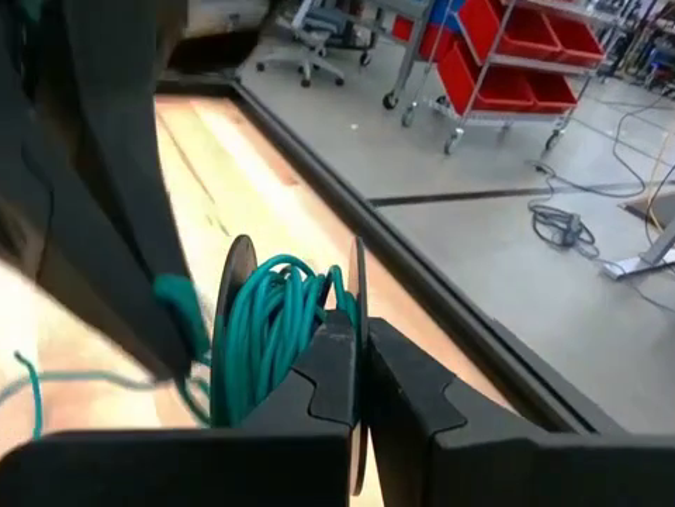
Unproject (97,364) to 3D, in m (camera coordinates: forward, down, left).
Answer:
(0.218, 0.055, 0.119)

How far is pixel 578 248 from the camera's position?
7.502 ft

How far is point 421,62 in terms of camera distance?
3.345 m

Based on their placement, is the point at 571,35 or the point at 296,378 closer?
the point at 296,378

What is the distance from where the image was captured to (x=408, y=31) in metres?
3.251

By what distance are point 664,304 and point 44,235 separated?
246.9 cm

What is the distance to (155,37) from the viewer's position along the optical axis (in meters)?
0.098

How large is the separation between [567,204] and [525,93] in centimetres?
83.0

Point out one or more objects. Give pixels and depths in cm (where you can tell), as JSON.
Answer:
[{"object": "small dark spool", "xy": [238, 264], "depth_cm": 12.6}, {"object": "teal-green cord", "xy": [272, 331]}]

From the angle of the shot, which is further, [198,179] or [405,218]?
[405,218]

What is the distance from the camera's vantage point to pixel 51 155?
8.3cm

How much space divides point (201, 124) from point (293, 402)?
46.5cm

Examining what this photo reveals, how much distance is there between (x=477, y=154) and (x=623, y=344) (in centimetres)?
167.5

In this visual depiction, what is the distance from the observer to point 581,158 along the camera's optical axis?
139.62 inches

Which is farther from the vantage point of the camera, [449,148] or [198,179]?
[449,148]

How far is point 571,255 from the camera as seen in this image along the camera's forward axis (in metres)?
2.213

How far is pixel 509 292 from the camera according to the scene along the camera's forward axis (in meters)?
1.818

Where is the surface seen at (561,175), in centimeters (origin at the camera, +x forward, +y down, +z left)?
(315.2, -52.9, -151.8)
